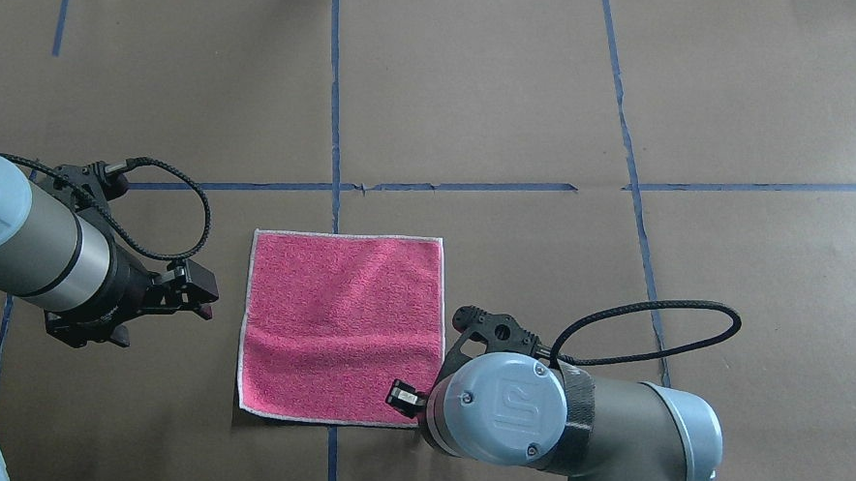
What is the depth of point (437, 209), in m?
0.890
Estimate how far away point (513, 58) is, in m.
0.971
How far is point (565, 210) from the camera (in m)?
0.891
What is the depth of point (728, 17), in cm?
99.7
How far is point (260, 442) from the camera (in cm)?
78.3
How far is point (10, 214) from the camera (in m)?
0.419
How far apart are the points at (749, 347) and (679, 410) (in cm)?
42.7
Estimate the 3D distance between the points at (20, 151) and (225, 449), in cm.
49.1
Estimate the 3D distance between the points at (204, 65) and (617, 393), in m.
0.730
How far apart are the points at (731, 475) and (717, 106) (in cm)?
49.7
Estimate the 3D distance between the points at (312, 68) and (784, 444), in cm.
76.6
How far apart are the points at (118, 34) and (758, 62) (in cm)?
92.3
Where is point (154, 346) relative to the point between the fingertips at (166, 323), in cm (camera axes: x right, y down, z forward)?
-4.8, 3.9, 12.6
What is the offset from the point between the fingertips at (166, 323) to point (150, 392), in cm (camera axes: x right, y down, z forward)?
-4.6, 8.9, 10.1
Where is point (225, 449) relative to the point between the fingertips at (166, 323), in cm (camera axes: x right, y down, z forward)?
4.5, 15.1, 8.2
